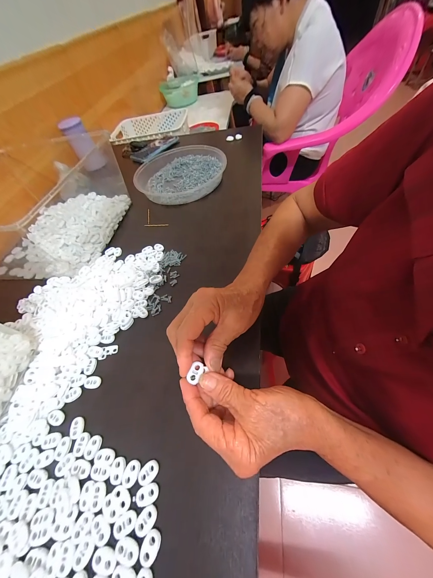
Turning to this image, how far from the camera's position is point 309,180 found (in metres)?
1.049

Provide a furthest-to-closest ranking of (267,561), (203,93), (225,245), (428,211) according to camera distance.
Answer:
(203,93), (267,561), (225,245), (428,211)

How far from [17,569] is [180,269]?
1.196 ft

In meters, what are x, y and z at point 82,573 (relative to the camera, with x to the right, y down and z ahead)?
(-0.119, 0.254, 0.179)

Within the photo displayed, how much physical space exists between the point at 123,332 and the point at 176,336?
146mm

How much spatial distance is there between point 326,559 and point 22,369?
45.83 inches

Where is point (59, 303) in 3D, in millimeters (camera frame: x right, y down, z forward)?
(-256, 24, 327)

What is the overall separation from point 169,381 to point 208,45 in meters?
2.486

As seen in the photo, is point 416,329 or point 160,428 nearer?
point 416,329

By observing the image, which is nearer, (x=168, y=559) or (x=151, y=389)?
(x=168, y=559)

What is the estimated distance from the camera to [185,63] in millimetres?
1406

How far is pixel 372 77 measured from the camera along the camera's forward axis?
0.845 meters

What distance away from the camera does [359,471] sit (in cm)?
16.9

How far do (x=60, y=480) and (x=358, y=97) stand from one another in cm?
155.3

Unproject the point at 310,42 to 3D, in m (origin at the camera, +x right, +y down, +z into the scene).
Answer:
(0.319, -0.832, 0.679)

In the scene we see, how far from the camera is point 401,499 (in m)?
0.170

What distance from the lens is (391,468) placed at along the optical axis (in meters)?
0.177

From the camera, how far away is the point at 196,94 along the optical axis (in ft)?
4.103

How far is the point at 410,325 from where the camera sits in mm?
182

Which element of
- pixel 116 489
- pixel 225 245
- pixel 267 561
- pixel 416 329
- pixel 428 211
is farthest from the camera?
pixel 267 561

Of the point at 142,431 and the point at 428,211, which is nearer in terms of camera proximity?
the point at 428,211

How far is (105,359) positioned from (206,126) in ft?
3.755

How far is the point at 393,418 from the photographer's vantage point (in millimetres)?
210
